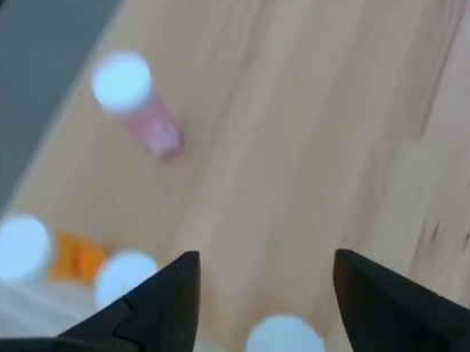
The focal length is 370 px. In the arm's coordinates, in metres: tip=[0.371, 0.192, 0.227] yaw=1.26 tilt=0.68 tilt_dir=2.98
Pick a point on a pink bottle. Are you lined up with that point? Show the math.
Pink bottle: pixel (124, 92)
Where the gripper would land if it went straight down: (273, 291)
Error right in the picture ≈ -0.058 m
Error up in the picture ≈ 0.077 m
Picture right, in the arm's axes = (cos(yaw), sin(yaw)) = (cos(1.26), sin(1.26)) = (0.306, 0.952)
Picture up, in the arm's axes = (-sin(yaw), cos(yaw)) = (-0.952, 0.306)
Move = error right × picture right + error up × picture up = -0.058 × (0.306, 0.952) + 0.077 × (-0.952, 0.306) = (-0.091, -0.032) m
New position = tip + move = (0.371, 0.192) + (-0.091, -0.032) = (0.280, 0.160) m
Distance to move = √((-0.091)² + (-0.032)²) = 0.096 m
Lined up (within 0.02 m)? 0.096 ≥ 0.02, so no
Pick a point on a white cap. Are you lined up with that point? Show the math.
White cap: pixel (286, 346)
Where the gripper would land if it went straight down: (273, 291)
Error right in the picture ≈ 0.004 m
Error up in the picture ≈ -0.024 m
Picture right, in the arm's axes = (cos(yaw), sin(yaw)) = (cos(1.26), sin(1.26)) = (0.306, 0.952)
Picture up, in the arm's axes = (-sin(yaw), cos(yaw)) = (-0.952, 0.306)
Move = error right × picture right + error up × picture up = 0.004 × (0.306, 0.952) + (-0.024) × (-0.952, 0.306) = (0.024, -0.004) m
New position = tip + move = (0.371, 0.192) + (0.024, -0.004) = (0.395, 0.188) m
Distance to move = √(0.024² + (-0.004)²) = 0.024 m
Lined up (within 0.02 m)? 0.024 ≥ 0.02, so no
